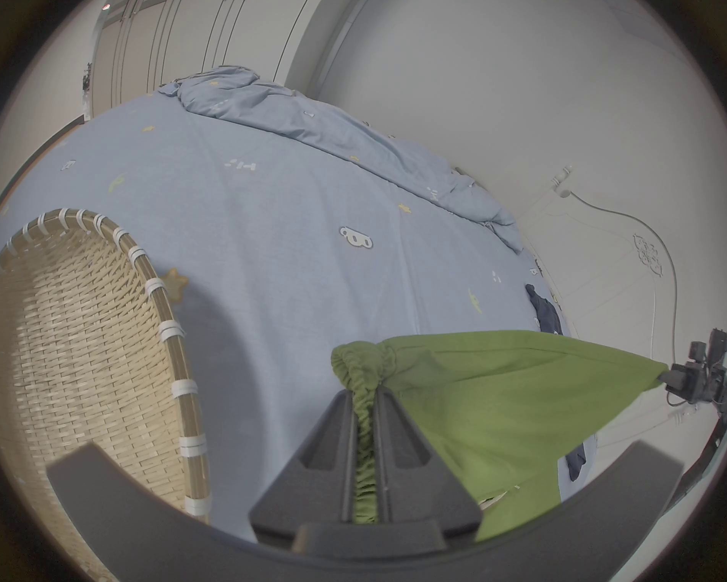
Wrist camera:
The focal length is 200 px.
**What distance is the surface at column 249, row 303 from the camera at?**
~16.3 centimetres

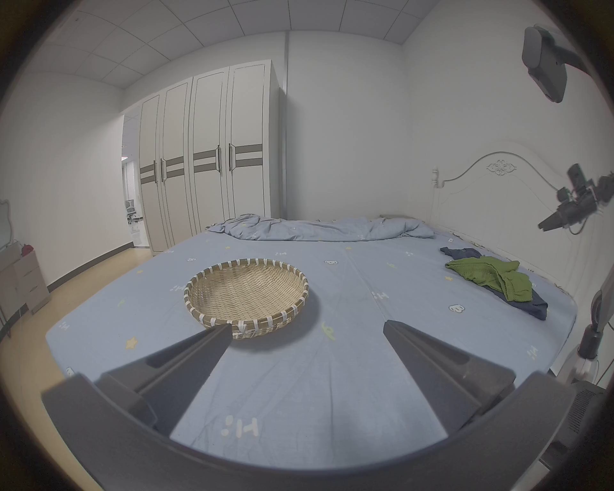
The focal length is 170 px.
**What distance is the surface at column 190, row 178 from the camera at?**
~129.3 centimetres

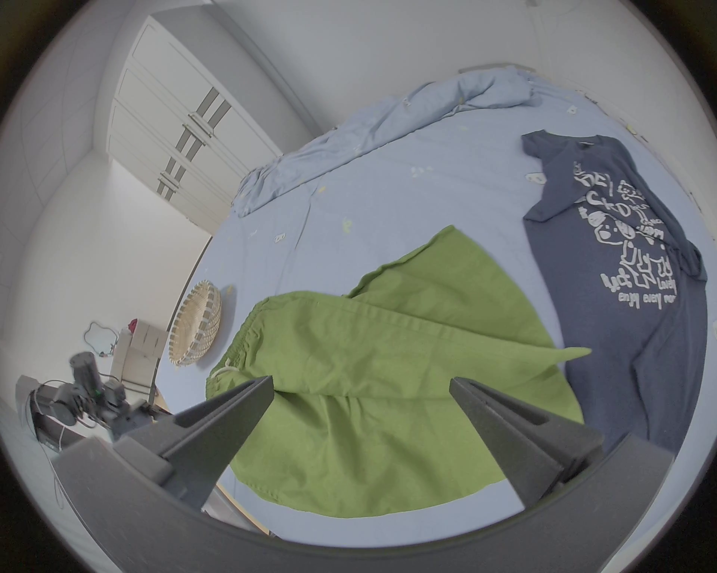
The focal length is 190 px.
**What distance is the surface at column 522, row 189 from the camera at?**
~22.9 centimetres

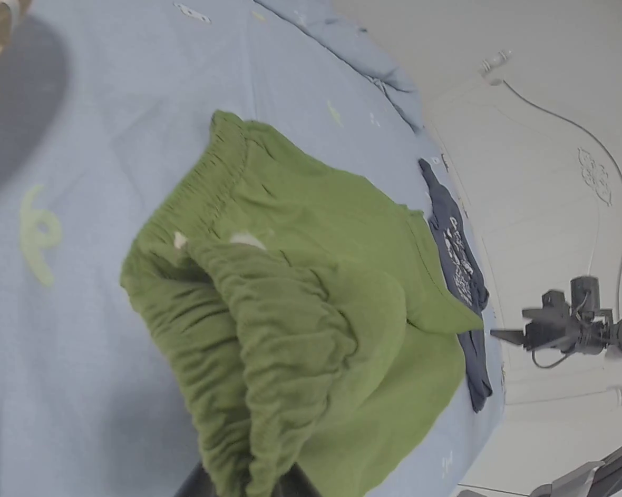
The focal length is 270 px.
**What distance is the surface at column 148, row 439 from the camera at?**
~9.1 centimetres

